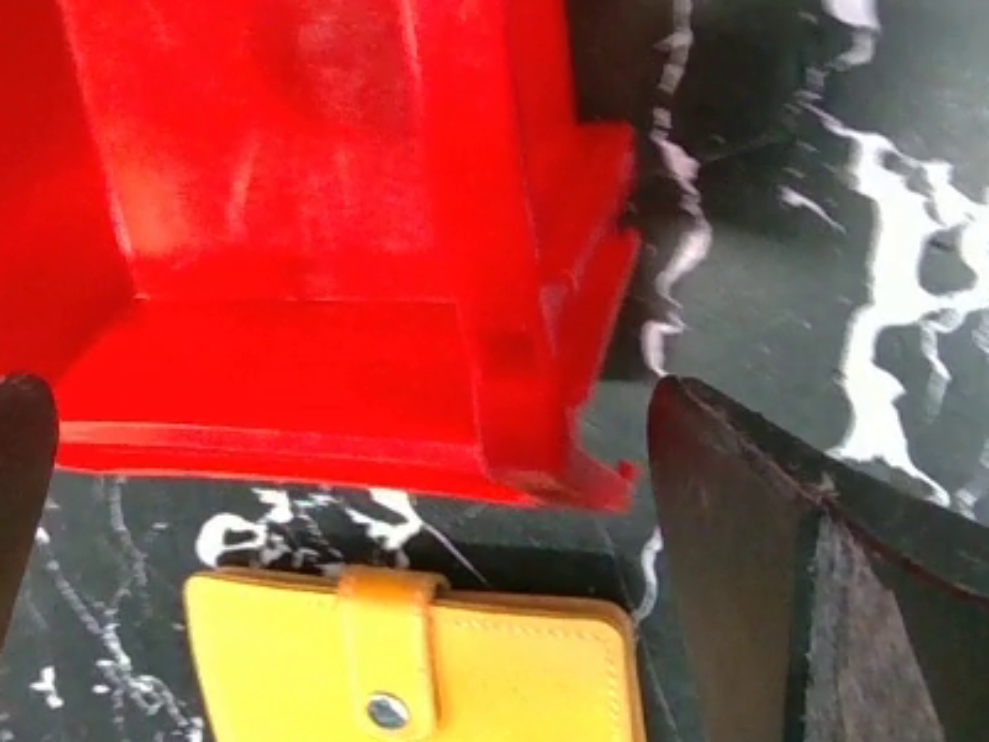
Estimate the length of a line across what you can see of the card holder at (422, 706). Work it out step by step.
Physical size ≈ 10.4 cm
Edges: (198, 668), (643, 739)
Size in pixels = √((643 - 198)² + (739 - 668)²) = 451 px
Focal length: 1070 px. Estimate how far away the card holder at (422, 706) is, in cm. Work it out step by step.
Distance = focal length × physical size / size in pixels = 1070 × 10.4 / 451 = 24.7 cm
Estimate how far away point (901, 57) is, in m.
0.17
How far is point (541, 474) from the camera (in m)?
0.15
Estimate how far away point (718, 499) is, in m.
0.12
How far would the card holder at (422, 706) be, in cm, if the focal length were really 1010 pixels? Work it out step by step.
Distance = focal length × physical size / size in pixels = 1010 × 10.4 / 451 = 23.3 cm
